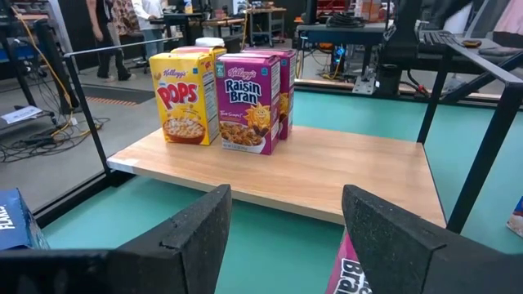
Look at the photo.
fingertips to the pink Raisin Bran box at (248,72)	231mm
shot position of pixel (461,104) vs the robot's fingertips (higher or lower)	higher
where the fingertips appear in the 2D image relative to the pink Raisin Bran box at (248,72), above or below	below
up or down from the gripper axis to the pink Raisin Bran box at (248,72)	up
